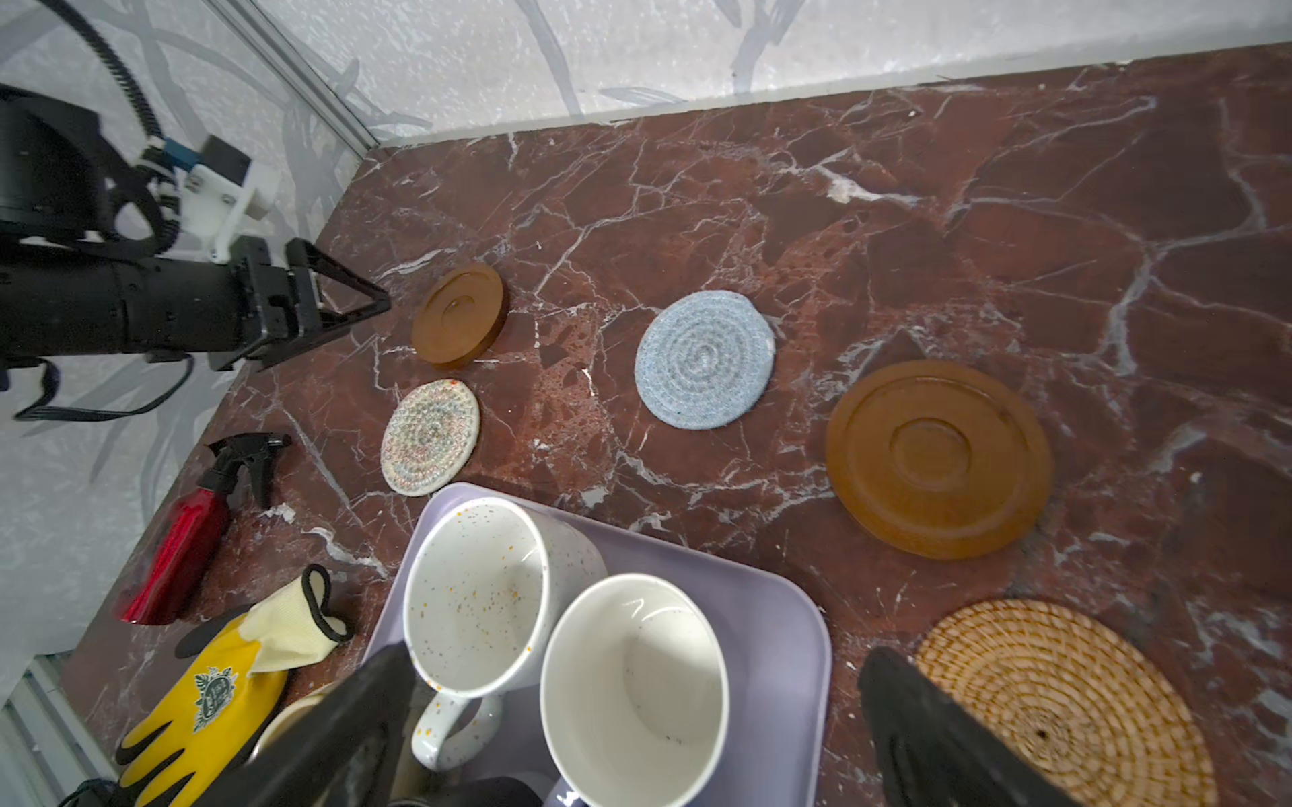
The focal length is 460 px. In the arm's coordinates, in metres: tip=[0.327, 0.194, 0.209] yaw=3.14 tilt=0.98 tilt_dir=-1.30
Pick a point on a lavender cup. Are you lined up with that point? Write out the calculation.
Lavender cup: at (633, 678)
Where the gripper would land if lowered straight down: (726, 656)
Offset right in the picture ≈ -0.073 m
Offset up in the picture ≈ -0.012 m
Picture right, in the arm's axes = (cos(yaw), sin(yaw)) = (cos(3.14), sin(3.14)) = (-1.000, 0.002)
Picture up, in the arm's axes = (-sin(yaw), cos(yaw)) = (-0.002, -1.000)
Move = offset right × picture right + offset up × picture up = -0.073 × (-1.000, 0.002) + (-0.012) × (-0.002, -1.000) = (0.073, 0.012) m
Goal = tip + move = (0.327, 0.194) + (0.073, 0.012) = (0.400, 0.206) m
Length of the move = √(0.073² + 0.012²) = 0.074 m
Lined up (within 0.02 m)? 0.074 ≥ 0.02, so no
